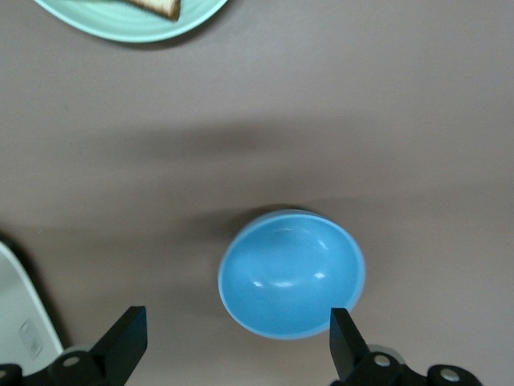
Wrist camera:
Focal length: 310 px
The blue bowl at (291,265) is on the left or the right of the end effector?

Right

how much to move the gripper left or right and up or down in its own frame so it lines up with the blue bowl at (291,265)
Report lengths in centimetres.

Right: 4.5 cm; down: 2.7 cm

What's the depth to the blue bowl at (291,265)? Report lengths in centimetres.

Approximately 33.4 cm

